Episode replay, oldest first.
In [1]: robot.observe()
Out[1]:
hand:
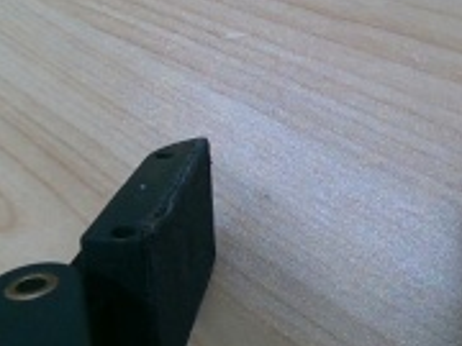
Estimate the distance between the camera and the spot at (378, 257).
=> About 104 mm.
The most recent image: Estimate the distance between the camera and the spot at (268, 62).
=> About 129 mm.
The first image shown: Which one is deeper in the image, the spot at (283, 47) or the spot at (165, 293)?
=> The spot at (283, 47).
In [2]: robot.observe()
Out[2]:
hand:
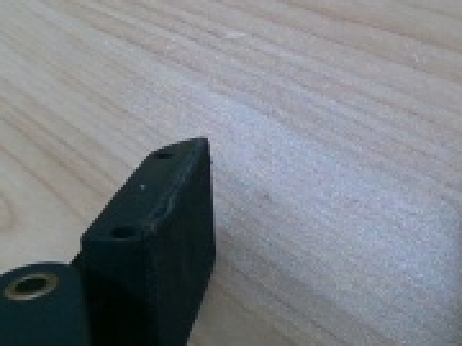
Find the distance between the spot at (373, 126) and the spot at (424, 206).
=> About 21 mm.
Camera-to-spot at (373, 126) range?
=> About 117 mm.
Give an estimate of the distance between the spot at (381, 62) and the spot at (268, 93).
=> About 27 mm.
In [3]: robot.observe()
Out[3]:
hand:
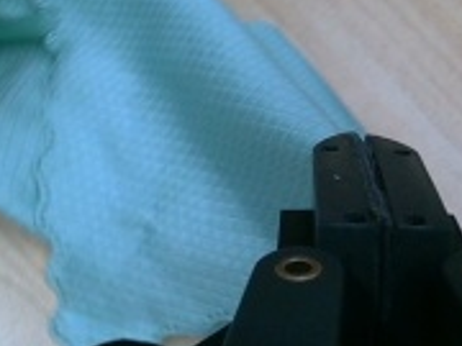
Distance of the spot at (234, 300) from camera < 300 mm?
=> Yes.
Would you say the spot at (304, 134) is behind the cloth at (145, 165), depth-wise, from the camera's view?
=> No.
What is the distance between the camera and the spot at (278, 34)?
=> About 182 mm.
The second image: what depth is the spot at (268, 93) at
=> About 125 mm.
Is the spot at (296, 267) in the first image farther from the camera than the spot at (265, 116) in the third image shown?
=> No.
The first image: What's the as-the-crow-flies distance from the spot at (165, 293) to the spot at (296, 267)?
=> About 39 mm.
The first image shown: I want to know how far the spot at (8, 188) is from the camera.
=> About 121 mm.
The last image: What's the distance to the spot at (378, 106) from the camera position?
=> About 170 mm.
